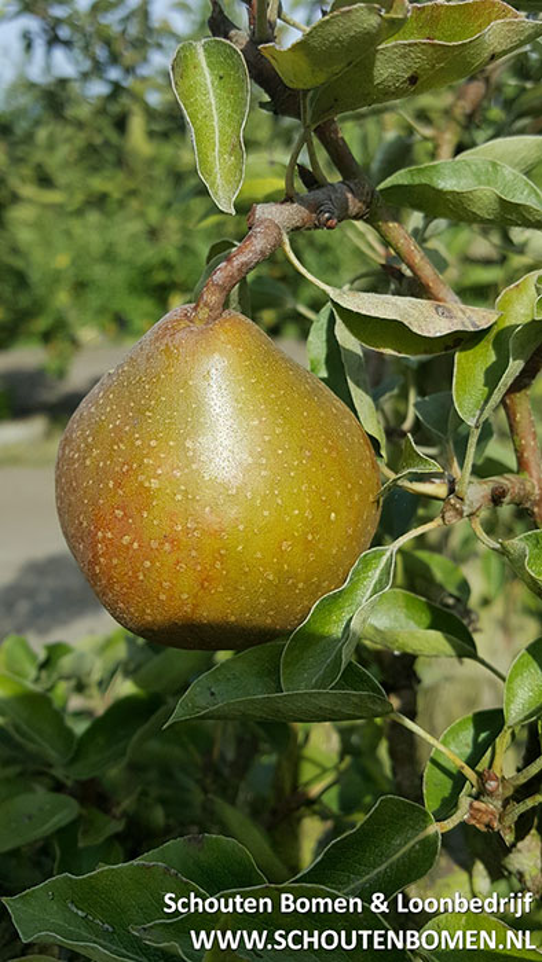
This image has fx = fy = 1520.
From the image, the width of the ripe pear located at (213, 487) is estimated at 7.6 centimeters.
